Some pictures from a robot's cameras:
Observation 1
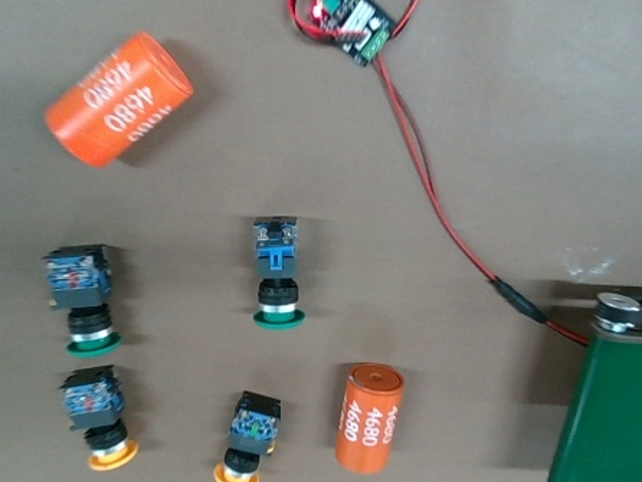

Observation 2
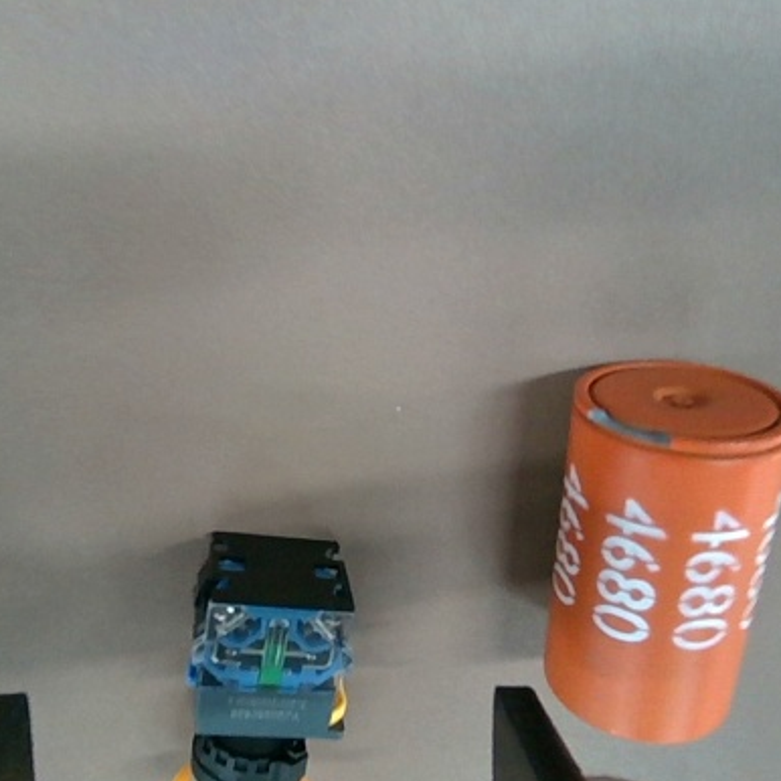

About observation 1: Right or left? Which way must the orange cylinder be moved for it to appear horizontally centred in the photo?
Right
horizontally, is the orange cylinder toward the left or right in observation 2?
Right
